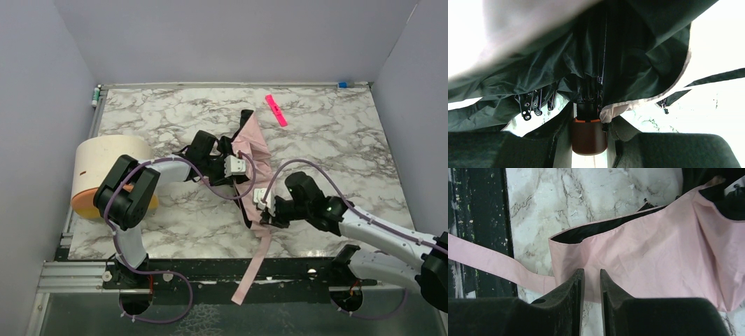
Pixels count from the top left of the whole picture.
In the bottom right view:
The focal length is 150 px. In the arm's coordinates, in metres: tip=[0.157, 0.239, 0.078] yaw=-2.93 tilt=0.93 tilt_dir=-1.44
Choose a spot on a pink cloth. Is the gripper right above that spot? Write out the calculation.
Pink cloth: at (644, 259)
Where the gripper would land: (591, 271)
Error right in the image ≈ 0.056 m
Error up in the image ≈ 0.013 m
Image right, in the arm's axes = (cos(yaw), sin(yaw)) = (cos(-2.93), sin(-2.93)) = (-0.978, -0.210)
Image up, in the arm's axes = (-sin(yaw), cos(yaw)) = (0.210, -0.978)
Move = error right × image right + error up × image up = 0.056 × (-0.978, -0.210) + 0.013 × (0.210, -0.978) = (-0.052, -0.024) m
Goal = tip + move = (0.157, 0.239) + (-0.052, -0.024) = (0.105, 0.215) m
Distance to move = √((-0.052)² + (-0.024)²) = 0.057 m
Lined up (within 0.02 m)? 0.057 ≥ 0.02, so no
